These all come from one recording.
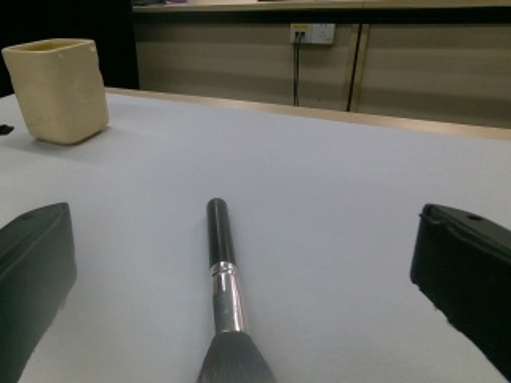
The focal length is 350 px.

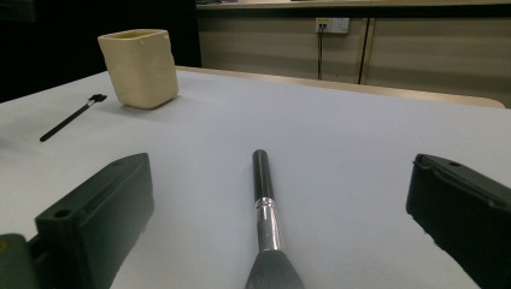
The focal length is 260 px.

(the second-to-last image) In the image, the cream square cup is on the left.
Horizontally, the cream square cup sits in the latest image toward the left.
